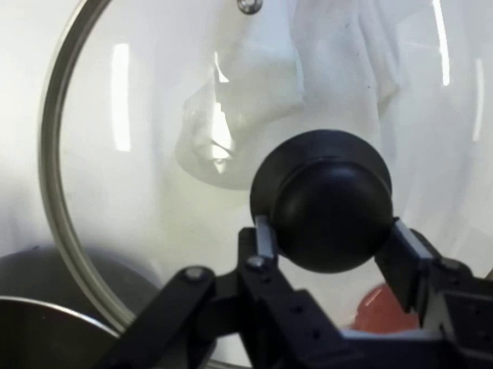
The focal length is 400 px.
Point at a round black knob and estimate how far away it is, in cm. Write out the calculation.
Position in the image: (330, 215)
Endpoints: (283, 142), (370, 258)
Span in pixels = sqrt((370 - 283)^2 + (258 - 142)^2) = 145 px
Real span ≈ 5.8 cm
Distance from the camera = focal length * real span / span in pixels = 400 * 5.8 / 145 = 16.0 cm
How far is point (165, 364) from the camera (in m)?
0.088
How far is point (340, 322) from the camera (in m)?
0.365
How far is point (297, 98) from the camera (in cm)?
31.8
